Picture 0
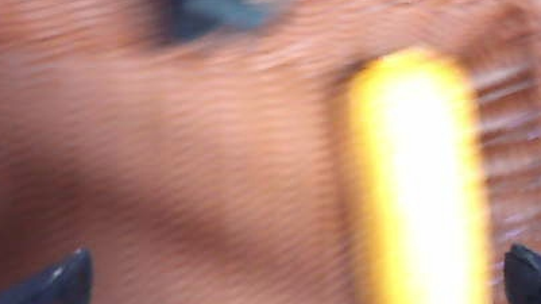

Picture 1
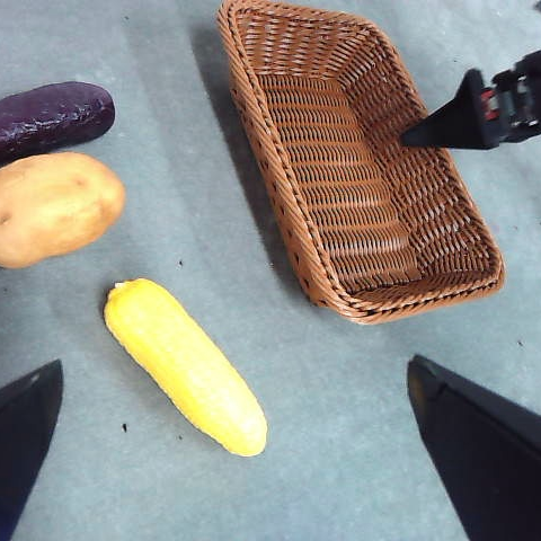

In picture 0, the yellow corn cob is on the right.
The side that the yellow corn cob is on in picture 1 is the left.
